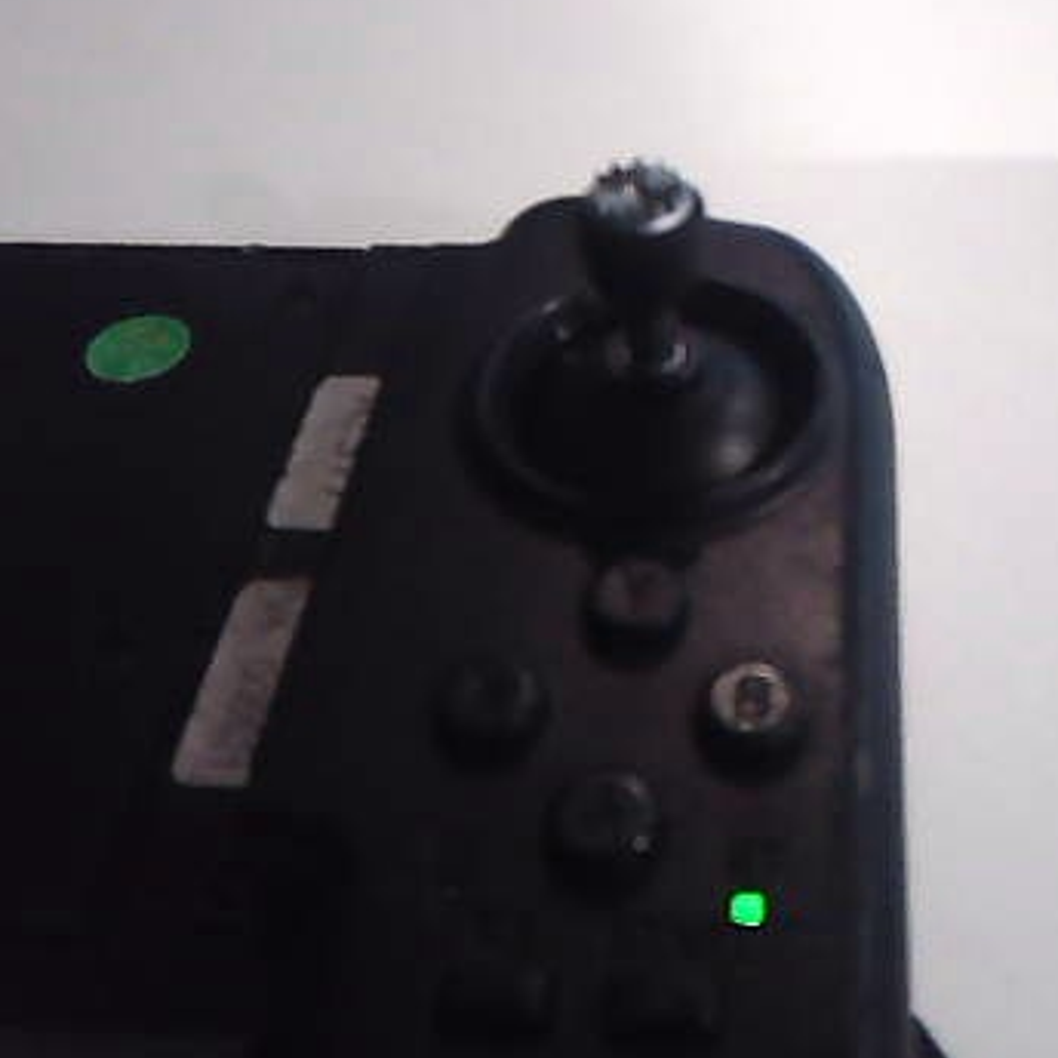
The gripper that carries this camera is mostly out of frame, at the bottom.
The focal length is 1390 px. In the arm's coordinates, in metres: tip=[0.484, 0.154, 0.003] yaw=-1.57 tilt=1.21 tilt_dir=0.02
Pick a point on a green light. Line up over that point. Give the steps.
Green light: at (742, 911)
Going straight down, the gripper lands at: (597, 1032)
Error right in the picture ≈ 0.010 m
Error up in the picture ≈ 0.004 m
Picture right, in the arm's axes = (cos(yaw), sin(yaw)) = (cos(-1.57), sin(-1.57)) = (0.001, -1.000)
Picture up, in the arm's axes = (-sin(yaw), cos(yaw)) = (1.000, 0.001)
Move = error right × picture right + error up × picture up = 0.010 × (0.001, -1.000) + 0.004 × (1.000, 0.001) = (0.004, -0.010) m
New position = tip + move = (0.484, 0.154) + (0.004, -0.010) = (0.488, 0.144) m
Length of the move = √(0.004² + (-0.010)²) = 0.011 m
Lined up to begin with (within 0.02 m)? 0.011 < 0.02, so yes
